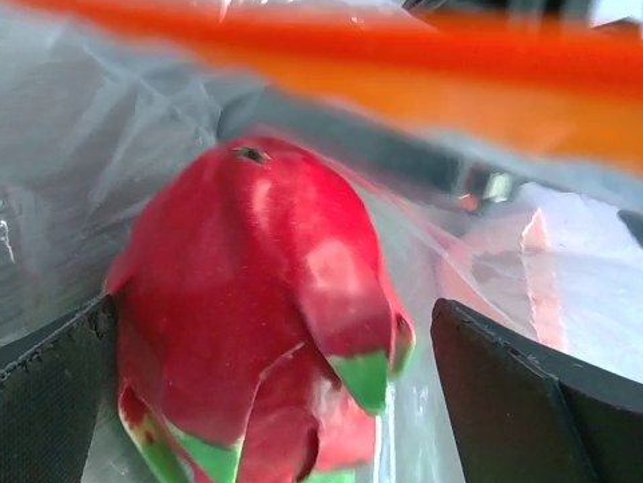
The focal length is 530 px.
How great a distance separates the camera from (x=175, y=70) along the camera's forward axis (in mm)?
228

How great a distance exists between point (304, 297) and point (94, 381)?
0.06 m

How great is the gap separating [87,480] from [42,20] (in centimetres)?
15.2

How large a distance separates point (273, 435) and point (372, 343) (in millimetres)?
34

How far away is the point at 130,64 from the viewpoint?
8.04 inches

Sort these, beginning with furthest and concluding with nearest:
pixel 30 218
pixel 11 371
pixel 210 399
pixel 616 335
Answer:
pixel 616 335, pixel 30 218, pixel 210 399, pixel 11 371

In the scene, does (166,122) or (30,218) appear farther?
(166,122)

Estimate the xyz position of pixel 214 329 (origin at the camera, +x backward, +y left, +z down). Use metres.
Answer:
(-0.126, 0.026, 0.021)

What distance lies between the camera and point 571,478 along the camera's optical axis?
83mm

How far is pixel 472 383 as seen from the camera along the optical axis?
123 mm

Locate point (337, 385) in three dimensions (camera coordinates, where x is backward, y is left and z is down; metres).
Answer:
(-0.132, -0.004, 0.036)

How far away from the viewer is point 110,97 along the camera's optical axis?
0.632 ft

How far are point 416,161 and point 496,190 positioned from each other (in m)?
0.03

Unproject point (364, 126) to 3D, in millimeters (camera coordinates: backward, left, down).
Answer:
(-178, -14, -39)

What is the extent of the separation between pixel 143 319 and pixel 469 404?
8.4cm

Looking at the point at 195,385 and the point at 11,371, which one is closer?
the point at 11,371

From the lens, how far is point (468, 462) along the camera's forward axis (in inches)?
4.93

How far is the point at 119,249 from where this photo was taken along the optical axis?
18.5 cm

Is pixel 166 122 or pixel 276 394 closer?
pixel 276 394

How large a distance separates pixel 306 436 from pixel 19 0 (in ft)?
0.54

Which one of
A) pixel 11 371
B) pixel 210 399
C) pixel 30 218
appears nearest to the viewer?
pixel 11 371

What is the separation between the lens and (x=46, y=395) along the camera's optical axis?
10.2cm

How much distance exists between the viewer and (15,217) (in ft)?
0.50
